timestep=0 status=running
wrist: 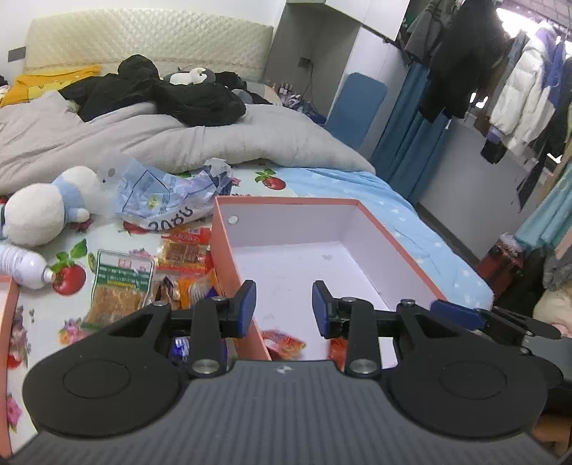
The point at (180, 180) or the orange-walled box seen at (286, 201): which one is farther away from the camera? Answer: Seen from the camera, of the point at (180, 180) and the orange-walled box seen at (286, 201) the further one is the point at (180, 180).
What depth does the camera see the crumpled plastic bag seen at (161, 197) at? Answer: Along the camera's viewing axis, the crumpled plastic bag seen at (161, 197) is 0.520 m out.
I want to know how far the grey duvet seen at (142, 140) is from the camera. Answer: The grey duvet seen at (142, 140) is at a depth of 0.596 m.
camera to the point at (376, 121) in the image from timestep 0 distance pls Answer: The depth at the point at (376, 121) in the image from timestep 0 is 2.219 m.
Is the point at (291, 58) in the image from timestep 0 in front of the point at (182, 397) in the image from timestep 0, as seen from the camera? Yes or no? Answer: No.
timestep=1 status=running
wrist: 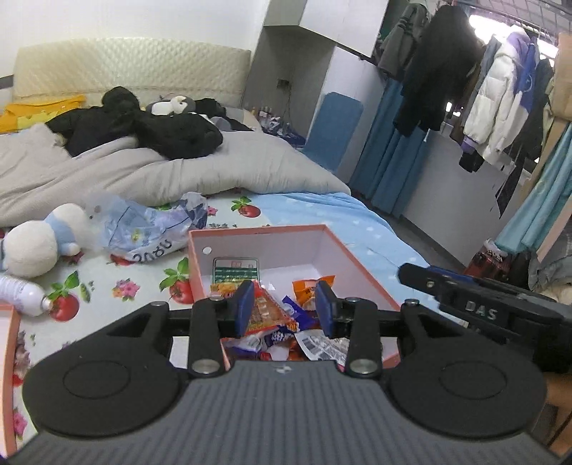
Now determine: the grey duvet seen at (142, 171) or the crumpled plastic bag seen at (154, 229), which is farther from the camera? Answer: Checking the grey duvet seen at (142, 171) against the crumpled plastic bag seen at (154, 229), the farther from the camera turns out to be the grey duvet.
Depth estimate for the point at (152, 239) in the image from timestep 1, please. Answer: The point at (152, 239) in the image from timestep 1 lies at roughly 0.517 m from the camera.
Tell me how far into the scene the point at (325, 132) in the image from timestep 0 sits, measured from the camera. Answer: Along the camera's viewing axis, the point at (325, 132) in the image from timestep 0 is 1.070 m out.
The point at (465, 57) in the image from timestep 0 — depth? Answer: The image puts the point at (465, 57) in the image from timestep 0 at a depth of 0.916 m.
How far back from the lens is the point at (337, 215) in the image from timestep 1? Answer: In camera coordinates, the point at (337, 215) in the image from timestep 1 has a depth of 0.931 m.
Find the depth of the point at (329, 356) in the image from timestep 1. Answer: From where the picture was taken, the point at (329, 356) in the image from timestep 1 is about 0.383 m away.
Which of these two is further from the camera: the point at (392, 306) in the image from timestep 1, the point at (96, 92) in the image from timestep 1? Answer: Between the point at (392, 306) in the image from timestep 1 and the point at (96, 92) in the image from timestep 1, the greater distance from the camera belongs to the point at (96, 92) in the image from timestep 1.
